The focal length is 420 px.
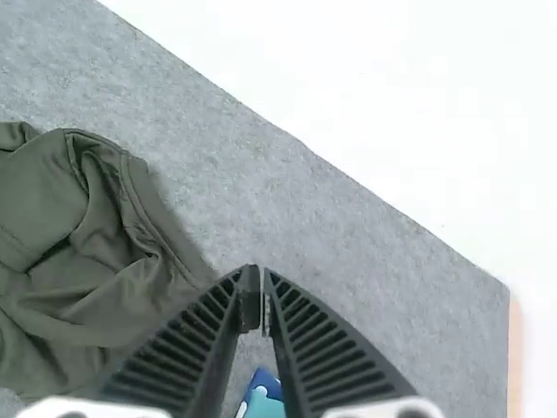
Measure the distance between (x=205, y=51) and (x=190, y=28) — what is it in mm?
28

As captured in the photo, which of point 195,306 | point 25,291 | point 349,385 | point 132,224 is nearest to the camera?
point 349,385

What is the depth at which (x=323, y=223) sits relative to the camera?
0.51m

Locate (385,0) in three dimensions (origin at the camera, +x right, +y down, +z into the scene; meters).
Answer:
(0.099, -0.193, 0.390)

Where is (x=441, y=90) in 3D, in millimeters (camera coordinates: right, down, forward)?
(171, -124, 440)

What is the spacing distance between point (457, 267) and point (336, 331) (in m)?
0.55

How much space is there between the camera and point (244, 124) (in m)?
0.51

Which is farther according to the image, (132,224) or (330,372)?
(132,224)

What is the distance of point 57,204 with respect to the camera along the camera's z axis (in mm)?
346

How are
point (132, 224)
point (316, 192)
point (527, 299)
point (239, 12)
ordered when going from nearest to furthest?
point (132, 224)
point (239, 12)
point (316, 192)
point (527, 299)

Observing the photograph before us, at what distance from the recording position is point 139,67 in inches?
18.29

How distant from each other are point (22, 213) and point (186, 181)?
148mm

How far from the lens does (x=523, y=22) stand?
14.66 inches

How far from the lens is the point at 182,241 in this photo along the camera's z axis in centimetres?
40.9

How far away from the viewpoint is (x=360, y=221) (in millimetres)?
538

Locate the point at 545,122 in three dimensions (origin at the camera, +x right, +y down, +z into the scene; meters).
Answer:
(0.278, -0.091, 0.436)

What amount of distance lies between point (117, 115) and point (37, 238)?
0.15 meters

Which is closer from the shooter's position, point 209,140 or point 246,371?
point 246,371

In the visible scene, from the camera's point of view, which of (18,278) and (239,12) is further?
(239,12)

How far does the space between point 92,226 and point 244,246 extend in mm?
149

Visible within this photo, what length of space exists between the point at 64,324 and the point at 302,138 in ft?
1.10

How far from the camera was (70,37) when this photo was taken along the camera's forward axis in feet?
1.44

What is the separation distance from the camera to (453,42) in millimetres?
402
